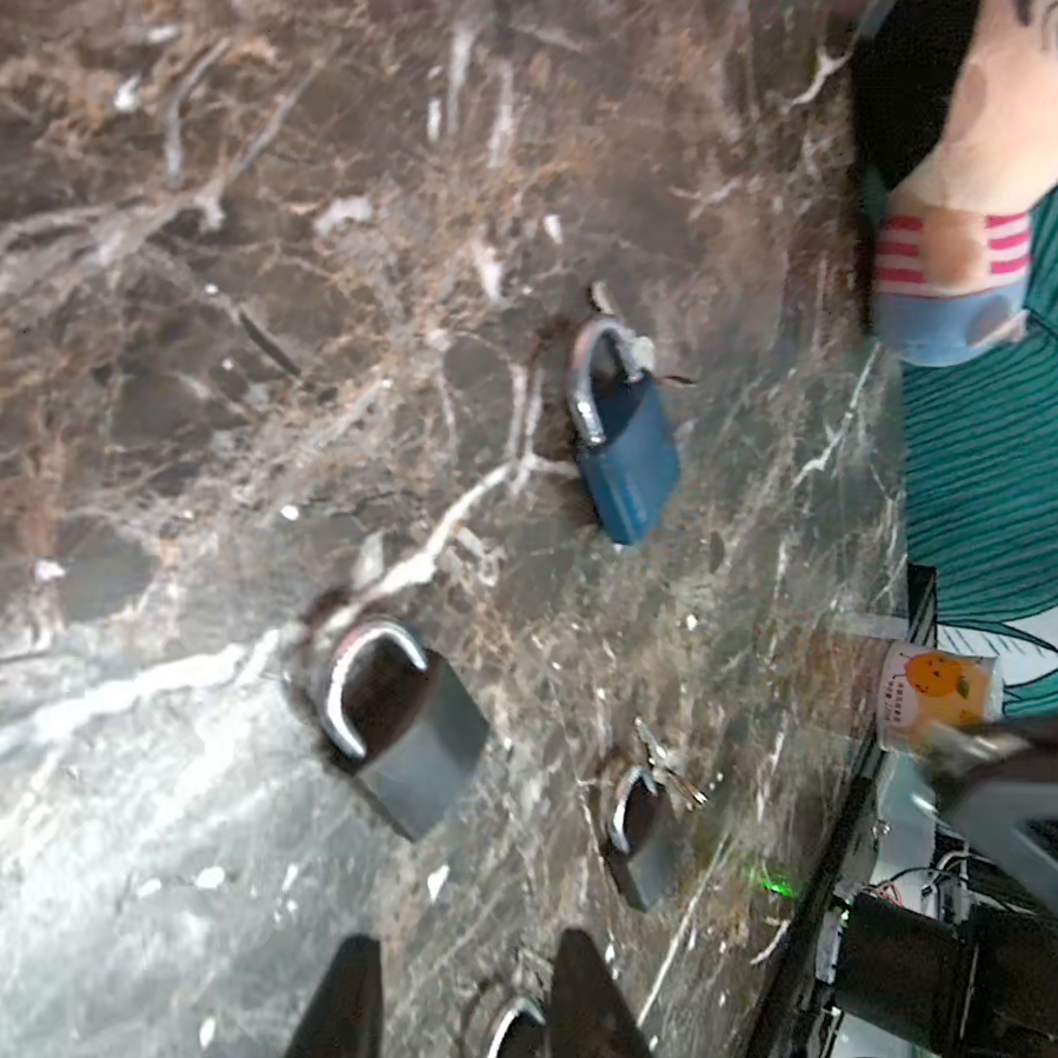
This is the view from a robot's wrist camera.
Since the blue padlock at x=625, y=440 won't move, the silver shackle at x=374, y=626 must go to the right in the image to meet it.
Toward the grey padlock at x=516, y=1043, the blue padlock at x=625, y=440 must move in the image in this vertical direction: down.
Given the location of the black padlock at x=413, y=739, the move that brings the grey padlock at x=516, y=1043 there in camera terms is 1.1 in left, 3.8 in up and 2.3 in back.
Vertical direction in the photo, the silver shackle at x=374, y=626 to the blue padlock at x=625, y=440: up.
